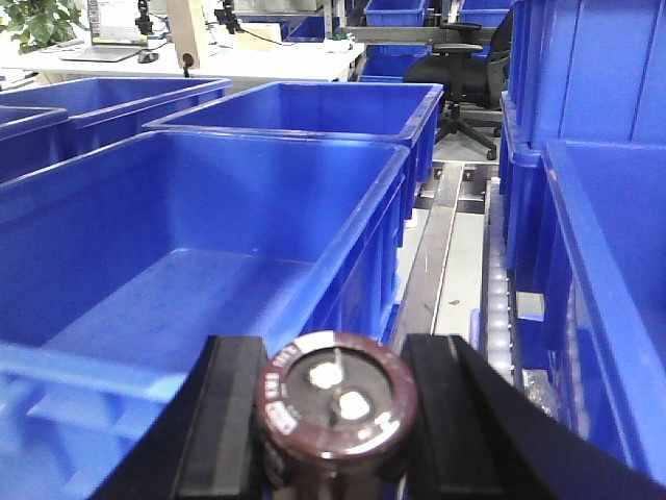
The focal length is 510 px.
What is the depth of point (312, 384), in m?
0.090
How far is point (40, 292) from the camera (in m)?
0.465
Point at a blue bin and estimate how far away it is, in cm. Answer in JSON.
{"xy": [158, 242], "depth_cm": 63.2}
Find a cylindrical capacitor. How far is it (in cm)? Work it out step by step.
Position in the image: (336, 395)
Opposite edges: (258, 415), (415, 415)
Apparent span = 415 - 258 = 157 px
Physical span ≈ 2.6 cm
Distance from the camera = focal length × physical span / apparent span = 510 × 2.6 / 157 = 8.4 cm
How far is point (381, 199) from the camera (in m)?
0.414
